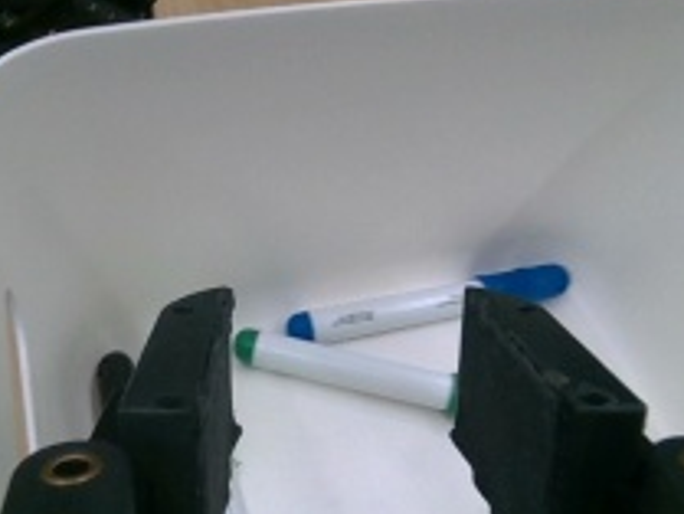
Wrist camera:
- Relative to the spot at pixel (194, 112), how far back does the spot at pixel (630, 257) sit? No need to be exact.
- 9 cm.
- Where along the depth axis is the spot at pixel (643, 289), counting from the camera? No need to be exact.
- 31 cm.
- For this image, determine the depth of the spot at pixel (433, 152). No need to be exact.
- 27 cm.
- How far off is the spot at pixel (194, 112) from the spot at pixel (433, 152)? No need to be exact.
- 10 cm.
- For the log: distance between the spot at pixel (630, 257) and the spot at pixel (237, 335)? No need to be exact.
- 17 cm.
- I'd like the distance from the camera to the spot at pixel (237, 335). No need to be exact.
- 29 cm.
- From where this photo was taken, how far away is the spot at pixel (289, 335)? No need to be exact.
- 30 cm.
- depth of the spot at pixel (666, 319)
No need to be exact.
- 30 cm.
